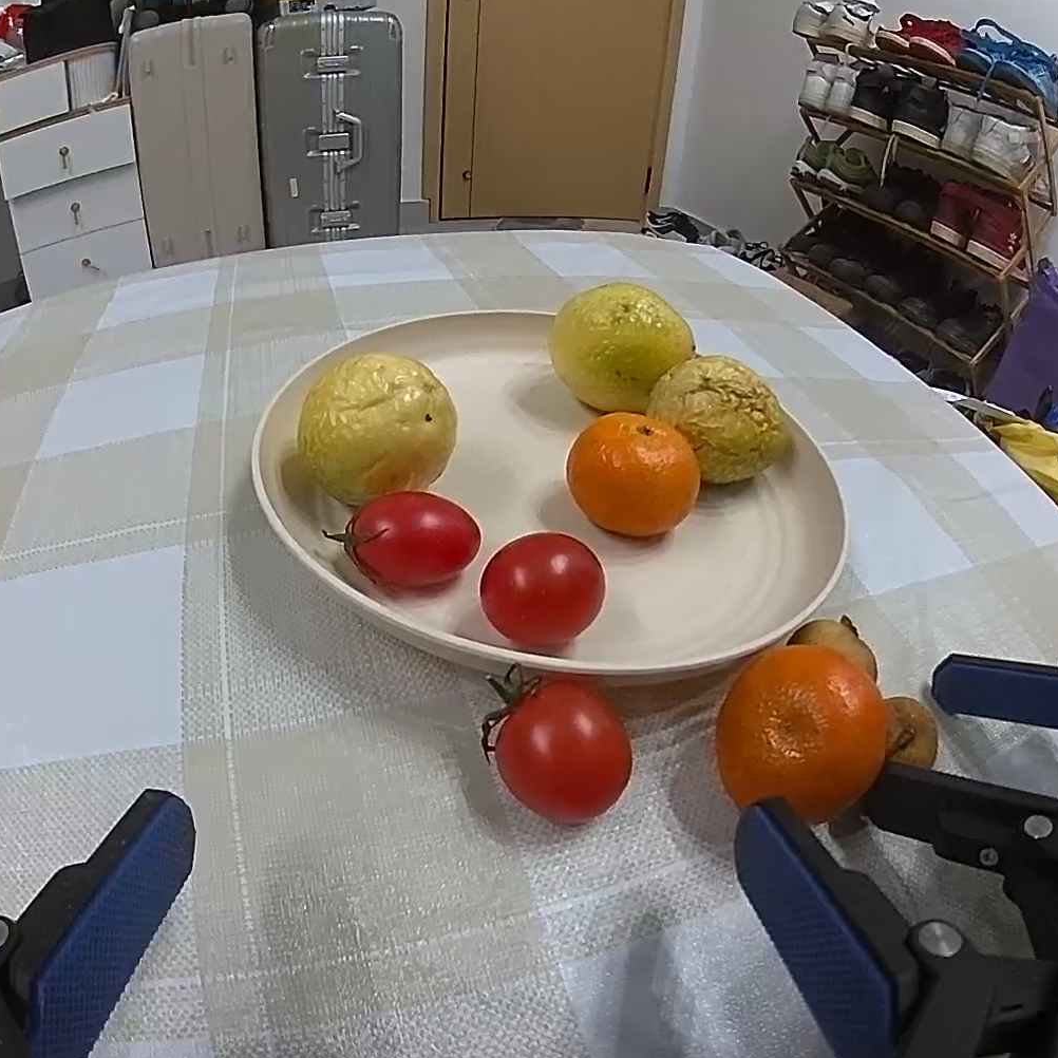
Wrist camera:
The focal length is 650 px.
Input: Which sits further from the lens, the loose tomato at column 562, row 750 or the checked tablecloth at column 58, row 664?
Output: checked tablecloth
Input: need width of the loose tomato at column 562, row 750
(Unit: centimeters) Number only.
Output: 4.0
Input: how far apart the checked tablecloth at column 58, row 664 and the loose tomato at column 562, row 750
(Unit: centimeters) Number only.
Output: 18.5
